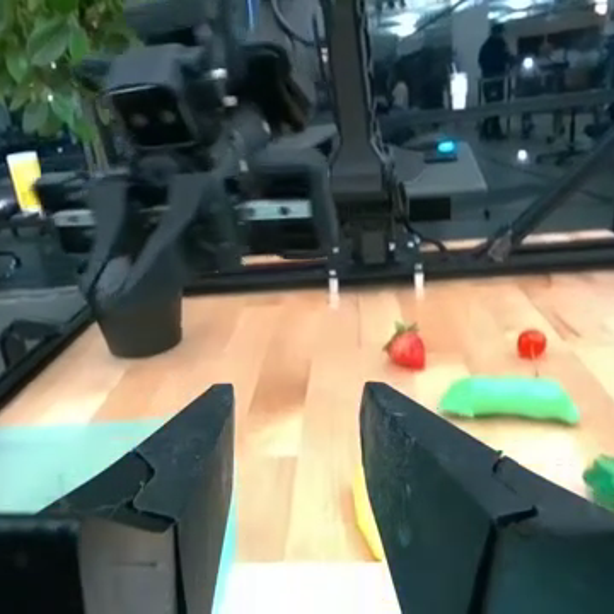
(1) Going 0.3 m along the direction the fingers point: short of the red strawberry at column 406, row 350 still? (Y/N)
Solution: Y
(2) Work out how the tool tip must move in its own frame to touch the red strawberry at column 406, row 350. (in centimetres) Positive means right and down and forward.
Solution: +13.0, +14.8, +36.4
